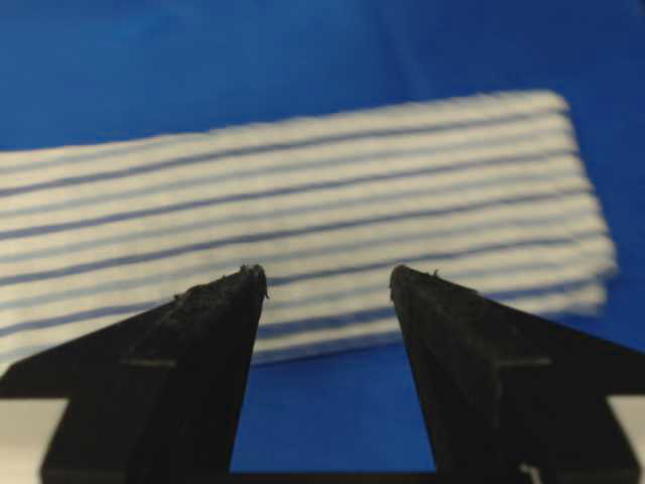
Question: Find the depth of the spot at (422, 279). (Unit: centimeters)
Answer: That's 13 cm.

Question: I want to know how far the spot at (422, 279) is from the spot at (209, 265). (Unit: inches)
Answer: 9 in or so.

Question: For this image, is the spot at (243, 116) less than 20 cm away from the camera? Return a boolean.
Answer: False

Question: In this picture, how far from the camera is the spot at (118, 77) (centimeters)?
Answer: 41 cm.

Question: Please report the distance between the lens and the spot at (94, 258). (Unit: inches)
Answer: It's about 13 in away.

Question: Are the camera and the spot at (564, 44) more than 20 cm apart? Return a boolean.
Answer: True

